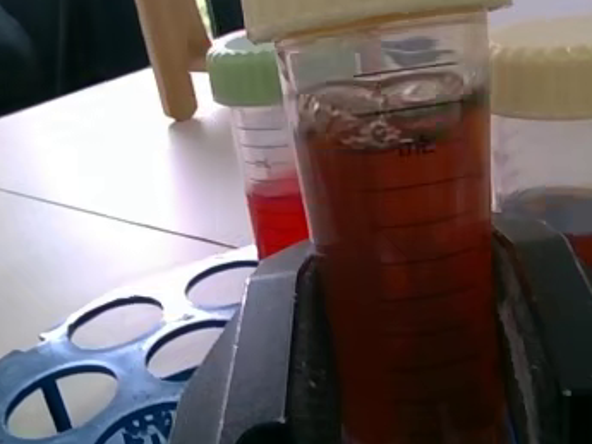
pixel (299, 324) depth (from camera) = 8 centimeters
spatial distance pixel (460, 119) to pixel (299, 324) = 3 centimeters
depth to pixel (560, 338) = 7 centimeters
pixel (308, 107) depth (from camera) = 8 centimeters
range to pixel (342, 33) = 8 centimeters
